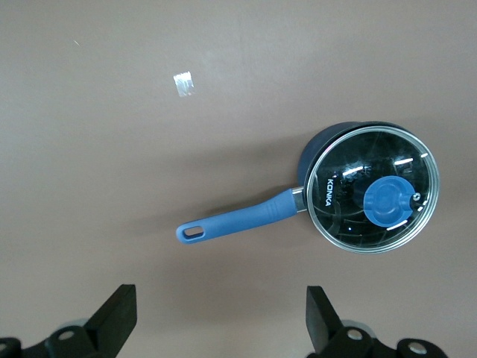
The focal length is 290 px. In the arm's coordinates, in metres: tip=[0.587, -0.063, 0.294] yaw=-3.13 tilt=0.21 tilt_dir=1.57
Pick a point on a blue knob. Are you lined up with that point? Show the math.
Blue knob: pixel (386, 205)
Where the gripper would land: (234, 166)
Error right in the image ≈ 0.179 m
Error up in the image ≈ -0.019 m
Image right, in the arm's axes = (cos(yaw), sin(yaw)) = (cos(-3.13), sin(-3.13)) = (-1.000, -0.012)
Image up, in the arm's axes = (-sin(yaw), cos(yaw)) = (0.012, -1.000)
Move = error right × image right + error up × image up = 0.179 × (-1.000, -0.012) + (-0.019) × (0.012, -1.000) = (-0.179, 0.017) m
Target = tip + move = (0.587, -0.063) + (-0.179, 0.017) = (0.408, -0.046) m
Distance to move = √((-0.179)² + 0.017²) = 0.180 m
Lined up (within 0.02 m)? 0.180 ≥ 0.02, so no
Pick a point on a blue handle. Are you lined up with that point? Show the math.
Blue handle: pixel (279, 208)
Where the gripper would land: (234, 166)
Error right in the image ≈ 0.060 m
Error up in the image ≈ -0.037 m
Image right, in the arm's axes = (cos(yaw), sin(yaw)) = (cos(-3.13), sin(-3.13)) = (-1.000, -0.012)
Image up, in the arm's axes = (-sin(yaw), cos(yaw)) = (0.012, -1.000)
Move = error right × image right + error up × image up = 0.060 × (-1.000, -0.012) + (-0.037) × (0.012, -1.000) = (-0.060, 0.036) m
Target = tip + move = (0.587, -0.063) + (-0.060, 0.036) = (0.527, -0.027) m
Distance to move = √((-0.060)² + 0.036²) = 0.070 m
Lined up (within 0.02 m)? 0.070 ≥ 0.02, so no
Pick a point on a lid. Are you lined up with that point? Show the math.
Lid: pixel (373, 186)
Where the gripper would land: (234, 166)
Error right in the image ≈ 0.162 m
Error up in the image ≈ 0.004 m
Image right, in the arm's axes = (cos(yaw), sin(yaw)) = (cos(-3.13), sin(-3.13)) = (-1.000, -0.012)
Image up, in the arm's axes = (-sin(yaw), cos(yaw)) = (0.012, -1.000)
Move = error right × image right + error up × image up = 0.162 × (-1.000, -0.012) + 0.004 × (0.012, -1.000) = (-0.162, -0.006) m
Target = tip + move = (0.587, -0.063) + (-0.162, -0.006) = (0.425, -0.069) m
Distance to move = √((-0.162)² + (-0.006)²) = 0.162 m
Lined up (within 0.02 m)? 0.162 ≥ 0.02, so no
